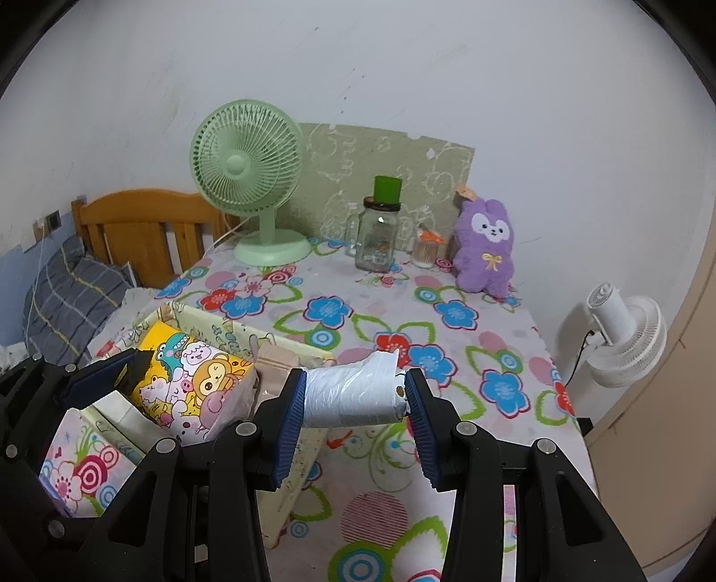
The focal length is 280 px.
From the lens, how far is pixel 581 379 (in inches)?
31.49

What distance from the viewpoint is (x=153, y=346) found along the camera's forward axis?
0.379 feet

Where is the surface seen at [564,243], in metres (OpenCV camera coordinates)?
(0.546, -0.165, 0.557)

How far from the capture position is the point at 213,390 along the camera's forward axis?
0.103m

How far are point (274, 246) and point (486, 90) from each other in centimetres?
58.5

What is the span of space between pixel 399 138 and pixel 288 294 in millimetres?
407

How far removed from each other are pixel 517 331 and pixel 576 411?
98.5cm

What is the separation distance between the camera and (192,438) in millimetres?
88

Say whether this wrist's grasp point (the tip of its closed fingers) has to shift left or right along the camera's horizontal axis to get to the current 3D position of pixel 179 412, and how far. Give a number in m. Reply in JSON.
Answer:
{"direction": "left", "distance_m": 0.077}

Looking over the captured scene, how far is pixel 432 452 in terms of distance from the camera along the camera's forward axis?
0.235 ft

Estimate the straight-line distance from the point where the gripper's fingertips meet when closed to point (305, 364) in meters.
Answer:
0.102

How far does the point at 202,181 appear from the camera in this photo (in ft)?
1.328

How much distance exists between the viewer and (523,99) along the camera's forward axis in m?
0.394

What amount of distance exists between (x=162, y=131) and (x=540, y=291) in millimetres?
1180

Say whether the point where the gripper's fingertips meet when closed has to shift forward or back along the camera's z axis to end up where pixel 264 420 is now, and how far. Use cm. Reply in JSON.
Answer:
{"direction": "back", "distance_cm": 4.9}

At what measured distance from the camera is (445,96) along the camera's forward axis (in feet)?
1.432

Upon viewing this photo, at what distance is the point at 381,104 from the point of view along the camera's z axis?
1.553 ft

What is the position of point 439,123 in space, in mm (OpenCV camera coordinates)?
(180, -393, 476)

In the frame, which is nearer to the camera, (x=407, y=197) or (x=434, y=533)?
(x=434, y=533)

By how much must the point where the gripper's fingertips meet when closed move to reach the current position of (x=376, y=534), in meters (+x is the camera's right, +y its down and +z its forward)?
(0.016, 0.154, 0.044)

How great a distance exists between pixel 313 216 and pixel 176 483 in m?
0.652

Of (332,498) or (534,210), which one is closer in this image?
(332,498)

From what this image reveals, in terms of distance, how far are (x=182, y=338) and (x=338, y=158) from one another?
562mm

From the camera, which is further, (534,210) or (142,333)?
(534,210)

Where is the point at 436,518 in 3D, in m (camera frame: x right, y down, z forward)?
(0.073, 0.189, 0.185)

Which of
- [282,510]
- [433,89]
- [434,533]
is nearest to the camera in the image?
[282,510]

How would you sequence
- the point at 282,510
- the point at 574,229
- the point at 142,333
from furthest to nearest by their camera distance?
the point at 574,229 → the point at 142,333 → the point at 282,510
